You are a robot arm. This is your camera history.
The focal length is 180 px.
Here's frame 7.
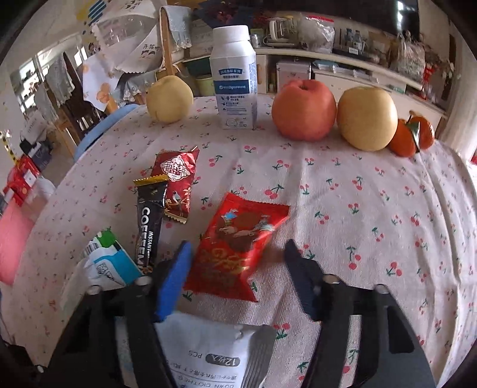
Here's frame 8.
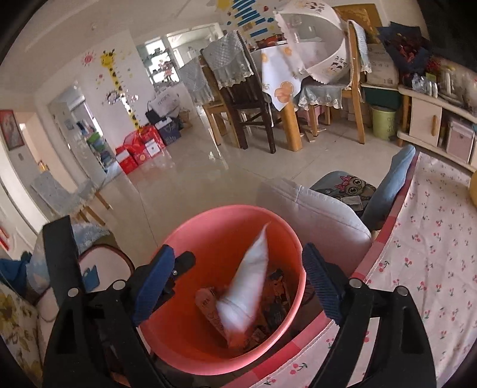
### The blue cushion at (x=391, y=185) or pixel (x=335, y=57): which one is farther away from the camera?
Pixel (x=335, y=57).

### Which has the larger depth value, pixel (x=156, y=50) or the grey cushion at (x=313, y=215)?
Pixel (x=156, y=50).

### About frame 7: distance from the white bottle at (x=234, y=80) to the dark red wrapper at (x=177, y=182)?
~0.129 meters.

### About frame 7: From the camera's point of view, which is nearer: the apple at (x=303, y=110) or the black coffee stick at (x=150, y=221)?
The black coffee stick.

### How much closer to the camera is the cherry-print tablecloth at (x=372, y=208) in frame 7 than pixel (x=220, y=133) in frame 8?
1.918 meters.

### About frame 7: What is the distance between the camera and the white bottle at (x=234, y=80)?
~0.175 meters.

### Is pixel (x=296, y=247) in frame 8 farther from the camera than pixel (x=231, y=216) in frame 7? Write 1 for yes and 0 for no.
1

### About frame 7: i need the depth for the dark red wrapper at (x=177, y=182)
~0.155 meters.

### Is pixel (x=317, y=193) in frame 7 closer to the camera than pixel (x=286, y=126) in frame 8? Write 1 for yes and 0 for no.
1

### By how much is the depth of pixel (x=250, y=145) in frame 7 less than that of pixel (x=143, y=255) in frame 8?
0.843 meters.

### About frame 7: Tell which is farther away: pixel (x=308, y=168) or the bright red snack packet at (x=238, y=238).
Pixel (x=308, y=168).

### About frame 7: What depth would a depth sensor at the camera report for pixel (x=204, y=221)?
~0.148 meters.

